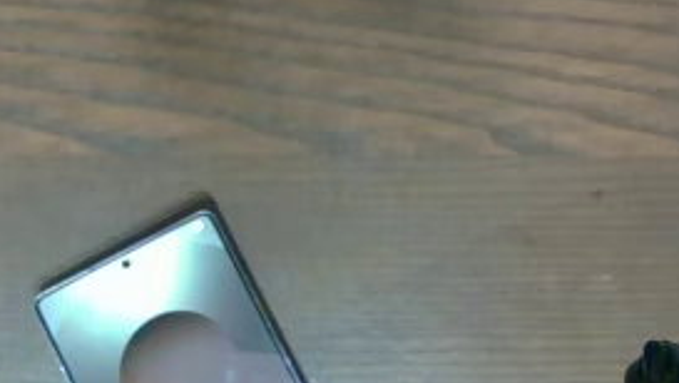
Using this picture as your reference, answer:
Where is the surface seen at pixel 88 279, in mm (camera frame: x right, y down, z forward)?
(-96, 33, 311)

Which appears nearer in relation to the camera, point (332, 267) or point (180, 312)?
point (180, 312)

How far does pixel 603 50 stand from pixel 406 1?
0.093m

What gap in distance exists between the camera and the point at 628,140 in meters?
0.365

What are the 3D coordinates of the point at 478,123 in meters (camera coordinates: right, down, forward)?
(0.060, -0.030, 0.353)

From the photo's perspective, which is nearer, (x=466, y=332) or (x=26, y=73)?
(x=26, y=73)

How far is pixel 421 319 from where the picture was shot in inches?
13.51

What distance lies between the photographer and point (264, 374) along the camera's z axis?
0.330m

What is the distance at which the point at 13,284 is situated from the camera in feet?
1.031

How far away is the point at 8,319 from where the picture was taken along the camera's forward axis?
0.313 meters

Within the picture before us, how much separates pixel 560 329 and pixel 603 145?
82 millimetres

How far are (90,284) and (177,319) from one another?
3.6cm

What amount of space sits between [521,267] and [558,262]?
0.056 ft

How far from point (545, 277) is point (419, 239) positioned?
58mm

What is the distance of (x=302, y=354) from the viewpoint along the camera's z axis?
0.333m

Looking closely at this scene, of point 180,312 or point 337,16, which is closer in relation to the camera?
point 180,312

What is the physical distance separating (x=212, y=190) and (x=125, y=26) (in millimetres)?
77

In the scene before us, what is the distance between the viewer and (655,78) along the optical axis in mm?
370

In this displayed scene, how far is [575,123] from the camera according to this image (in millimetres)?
361

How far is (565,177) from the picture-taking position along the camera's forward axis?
0.359 metres

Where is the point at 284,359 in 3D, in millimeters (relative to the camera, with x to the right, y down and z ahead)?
(-22, 65, 327)
